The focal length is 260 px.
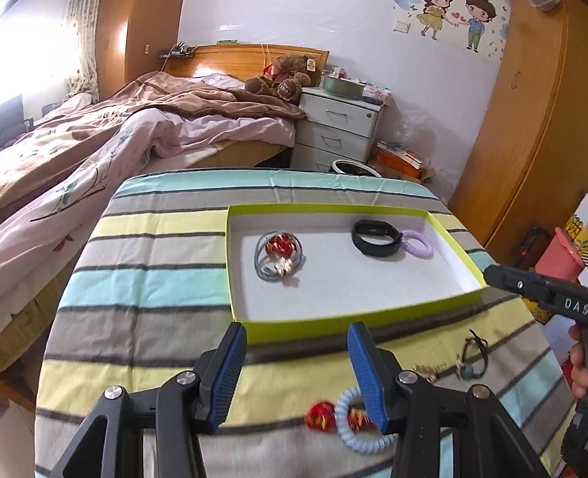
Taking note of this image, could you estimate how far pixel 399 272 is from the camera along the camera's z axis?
10.76 inches

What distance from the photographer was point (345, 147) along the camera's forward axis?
1.223 m

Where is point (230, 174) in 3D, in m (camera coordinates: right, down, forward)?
(-0.100, -0.101, 0.386)

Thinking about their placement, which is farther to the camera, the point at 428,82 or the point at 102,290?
the point at 428,82

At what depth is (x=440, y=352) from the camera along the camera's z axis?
197mm

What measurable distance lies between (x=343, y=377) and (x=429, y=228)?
261mm

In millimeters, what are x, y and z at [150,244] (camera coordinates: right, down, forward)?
(-158, 3, 252)

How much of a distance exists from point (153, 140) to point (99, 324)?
1.991 feet

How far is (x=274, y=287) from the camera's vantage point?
23.1 centimetres

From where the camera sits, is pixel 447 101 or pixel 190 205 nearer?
pixel 190 205

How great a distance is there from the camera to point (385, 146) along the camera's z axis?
4.528ft

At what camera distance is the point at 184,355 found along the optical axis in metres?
0.165

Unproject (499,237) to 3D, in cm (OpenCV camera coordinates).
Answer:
(80.6, -2.6, 77.4)

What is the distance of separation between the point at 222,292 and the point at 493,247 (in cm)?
104.6

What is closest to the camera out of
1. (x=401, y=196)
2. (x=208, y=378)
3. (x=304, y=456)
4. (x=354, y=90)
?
(x=208, y=378)

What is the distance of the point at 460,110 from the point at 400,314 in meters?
1.630

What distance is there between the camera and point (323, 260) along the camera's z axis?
26.9cm

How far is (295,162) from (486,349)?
1305mm

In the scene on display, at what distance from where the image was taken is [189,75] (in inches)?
67.15

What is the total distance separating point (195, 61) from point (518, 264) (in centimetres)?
249.3

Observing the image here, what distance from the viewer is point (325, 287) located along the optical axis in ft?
0.785

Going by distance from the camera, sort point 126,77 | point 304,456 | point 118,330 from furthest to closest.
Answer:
point 126,77 > point 118,330 > point 304,456

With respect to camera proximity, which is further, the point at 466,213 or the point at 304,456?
the point at 466,213
